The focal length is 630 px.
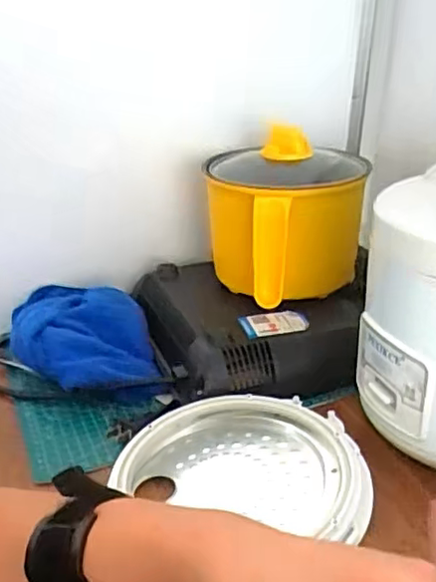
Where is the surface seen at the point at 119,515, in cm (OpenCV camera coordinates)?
(-4.8, 10.9, 29.7)

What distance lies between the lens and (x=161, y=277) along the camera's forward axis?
2.434 feet

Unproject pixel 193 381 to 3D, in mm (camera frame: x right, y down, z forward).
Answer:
(-23, 86, 594)

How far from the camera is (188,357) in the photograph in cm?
60.2

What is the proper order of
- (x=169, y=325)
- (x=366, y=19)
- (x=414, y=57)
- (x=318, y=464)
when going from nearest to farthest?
(x=318, y=464)
(x=169, y=325)
(x=366, y=19)
(x=414, y=57)

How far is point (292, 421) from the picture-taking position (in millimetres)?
525

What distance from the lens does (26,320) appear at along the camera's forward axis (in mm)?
672

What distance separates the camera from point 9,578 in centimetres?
32.8

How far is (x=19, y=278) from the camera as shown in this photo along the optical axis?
668 mm

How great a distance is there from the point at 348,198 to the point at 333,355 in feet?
0.494

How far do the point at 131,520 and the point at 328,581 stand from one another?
11.7 centimetres

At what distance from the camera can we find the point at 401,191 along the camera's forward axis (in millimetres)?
524

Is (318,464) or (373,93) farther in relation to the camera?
(373,93)

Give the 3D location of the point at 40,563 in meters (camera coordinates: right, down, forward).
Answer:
(-0.090, 0.137, 0.306)

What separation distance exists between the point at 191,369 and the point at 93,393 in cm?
10.0

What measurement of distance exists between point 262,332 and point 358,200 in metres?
0.158

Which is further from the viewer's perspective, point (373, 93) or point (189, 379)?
point (373, 93)

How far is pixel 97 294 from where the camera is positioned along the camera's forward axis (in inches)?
27.07

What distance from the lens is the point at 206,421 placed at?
0.543 meters

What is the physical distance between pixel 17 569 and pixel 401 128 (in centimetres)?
81.6

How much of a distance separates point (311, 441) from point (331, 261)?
0.213 m

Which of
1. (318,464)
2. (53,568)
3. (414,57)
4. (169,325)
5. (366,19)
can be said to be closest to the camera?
(53,568)
